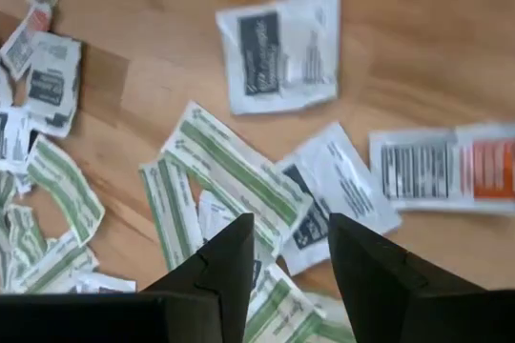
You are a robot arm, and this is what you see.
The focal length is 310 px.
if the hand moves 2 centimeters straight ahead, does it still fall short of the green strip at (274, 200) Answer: Yes
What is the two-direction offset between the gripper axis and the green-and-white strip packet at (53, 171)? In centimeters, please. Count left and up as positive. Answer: (16.1, -2.0)
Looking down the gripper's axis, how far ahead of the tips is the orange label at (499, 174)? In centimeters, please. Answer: 0.9
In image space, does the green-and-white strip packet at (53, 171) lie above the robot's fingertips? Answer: Yes
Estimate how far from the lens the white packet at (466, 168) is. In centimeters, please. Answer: 11.6
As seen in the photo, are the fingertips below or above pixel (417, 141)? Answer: Below
